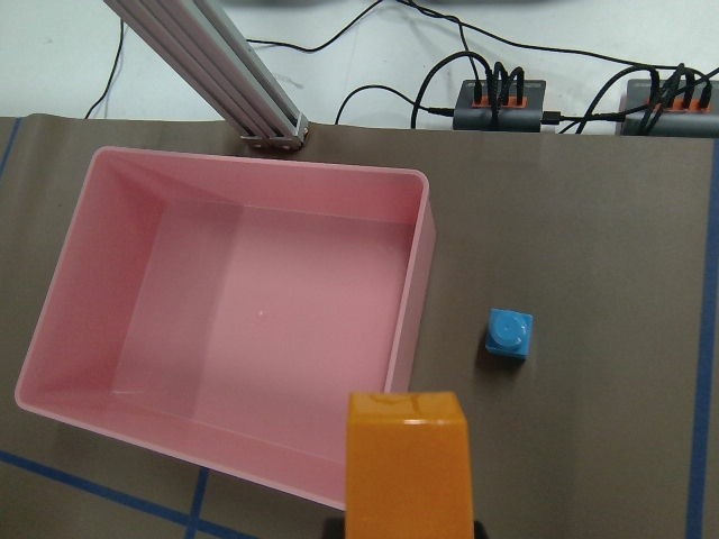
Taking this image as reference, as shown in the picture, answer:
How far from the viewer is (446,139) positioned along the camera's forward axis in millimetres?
495

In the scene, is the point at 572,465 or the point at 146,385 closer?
the point at 572,465

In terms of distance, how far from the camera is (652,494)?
0.376 metres

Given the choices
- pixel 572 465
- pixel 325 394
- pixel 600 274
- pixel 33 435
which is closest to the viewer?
pixel 572 465

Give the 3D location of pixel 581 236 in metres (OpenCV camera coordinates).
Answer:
(0.185, -0.026, 0.437)

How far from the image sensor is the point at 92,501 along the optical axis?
0.506m

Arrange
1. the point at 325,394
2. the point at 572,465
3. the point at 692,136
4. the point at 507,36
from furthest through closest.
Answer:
the point at 507,36 → the point at 692,136 → the point at 325,394 → the point at 572,465

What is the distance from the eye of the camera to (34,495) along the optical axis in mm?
526

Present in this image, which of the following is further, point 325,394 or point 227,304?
point 227,304

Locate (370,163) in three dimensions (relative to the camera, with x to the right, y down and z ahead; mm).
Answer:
(9, -103, 511)

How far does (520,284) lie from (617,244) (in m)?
0.084

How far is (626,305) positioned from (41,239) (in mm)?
628

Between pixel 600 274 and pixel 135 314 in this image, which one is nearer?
pixel 600 274

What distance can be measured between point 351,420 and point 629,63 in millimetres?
589

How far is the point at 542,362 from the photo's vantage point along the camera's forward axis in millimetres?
421

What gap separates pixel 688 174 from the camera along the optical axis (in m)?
0.424

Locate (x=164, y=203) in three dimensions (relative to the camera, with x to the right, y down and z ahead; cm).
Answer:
(-21.4, -7.0, 56.7)

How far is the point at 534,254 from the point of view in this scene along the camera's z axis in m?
0.444

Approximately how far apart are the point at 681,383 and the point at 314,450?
0.978 feet

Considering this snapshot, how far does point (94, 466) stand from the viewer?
1.689ft

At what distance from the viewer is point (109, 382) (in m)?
0.527

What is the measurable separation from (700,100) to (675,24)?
0.410 feet

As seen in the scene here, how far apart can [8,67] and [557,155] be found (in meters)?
0.930
